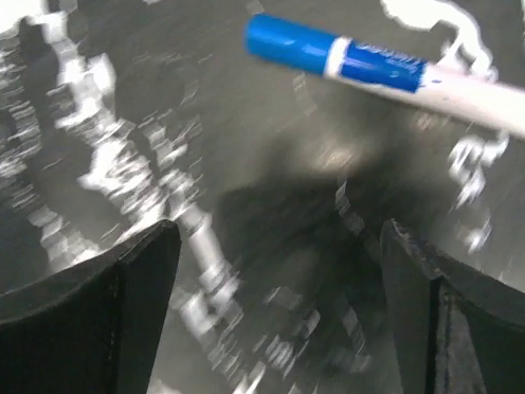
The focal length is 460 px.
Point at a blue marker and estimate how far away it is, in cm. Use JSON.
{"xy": [456, 99], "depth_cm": 16.2}
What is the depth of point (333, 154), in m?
0.178
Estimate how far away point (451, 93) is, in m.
0.161
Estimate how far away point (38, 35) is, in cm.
19.4
